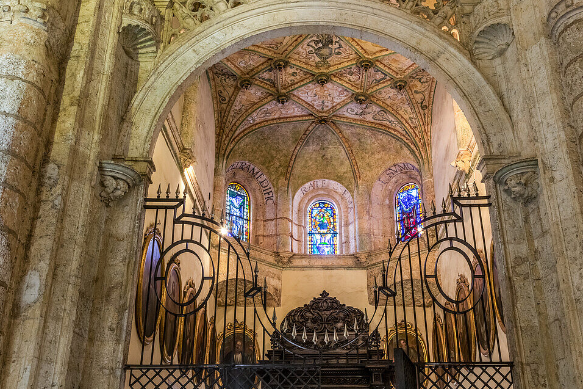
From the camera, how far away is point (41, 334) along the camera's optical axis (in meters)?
5.12

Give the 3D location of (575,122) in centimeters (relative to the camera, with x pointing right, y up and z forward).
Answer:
(244, 62, 562)

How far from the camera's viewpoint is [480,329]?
946 centimetres

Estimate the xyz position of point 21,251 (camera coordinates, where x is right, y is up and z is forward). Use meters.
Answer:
(-2.16, -0.46, 5.32)

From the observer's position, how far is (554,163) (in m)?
5.68

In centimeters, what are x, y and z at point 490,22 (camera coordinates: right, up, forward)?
(205, 177, 674)

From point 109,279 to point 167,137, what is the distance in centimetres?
425

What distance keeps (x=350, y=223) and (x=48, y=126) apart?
11.5m

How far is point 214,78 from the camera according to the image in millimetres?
14381

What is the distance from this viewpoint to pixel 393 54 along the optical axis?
45.9ft

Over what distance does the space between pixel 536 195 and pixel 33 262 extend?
172 inches

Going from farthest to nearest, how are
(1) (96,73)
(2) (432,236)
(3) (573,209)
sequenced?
(2) (432,236), (1) (96,73), (3) (573,209)

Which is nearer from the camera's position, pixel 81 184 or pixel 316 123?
pixel 81 184

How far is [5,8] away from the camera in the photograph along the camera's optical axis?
18.9ft

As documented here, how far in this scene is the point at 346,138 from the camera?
54.6ft

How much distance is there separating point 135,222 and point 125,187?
1.12ft

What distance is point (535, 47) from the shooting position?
625 cm

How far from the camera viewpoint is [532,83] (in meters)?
6.14

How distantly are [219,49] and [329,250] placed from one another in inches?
393

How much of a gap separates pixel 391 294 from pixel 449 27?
311cm

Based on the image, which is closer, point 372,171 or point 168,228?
point 168,228

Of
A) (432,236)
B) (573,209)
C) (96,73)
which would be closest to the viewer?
(573,209)

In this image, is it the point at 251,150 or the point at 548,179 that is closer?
the point at 548,179
